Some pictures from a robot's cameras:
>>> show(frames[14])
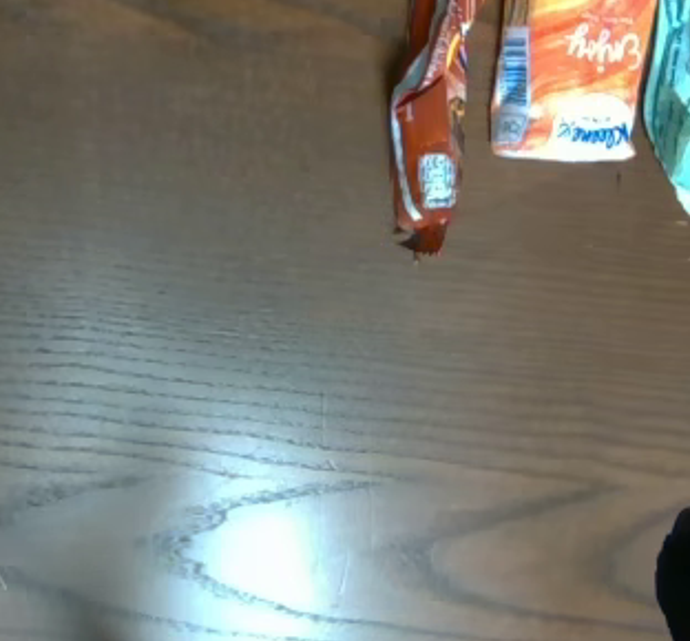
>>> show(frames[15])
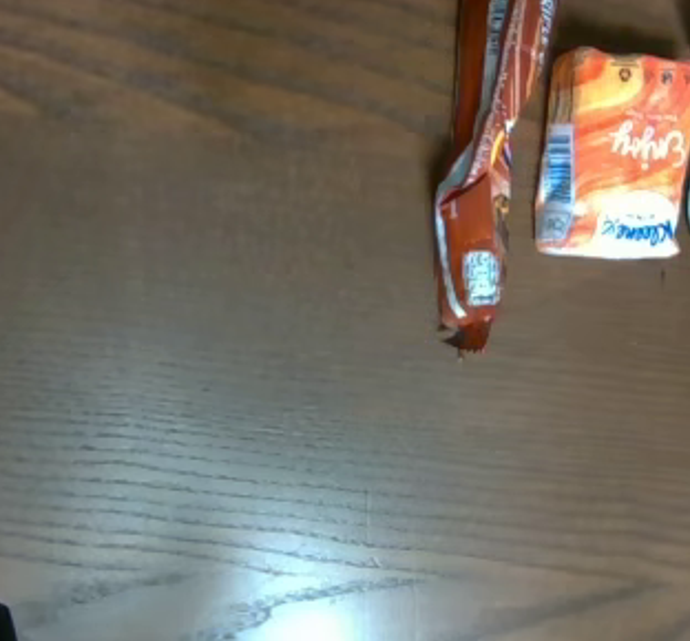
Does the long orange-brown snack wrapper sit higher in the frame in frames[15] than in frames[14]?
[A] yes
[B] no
B
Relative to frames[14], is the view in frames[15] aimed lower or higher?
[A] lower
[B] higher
B
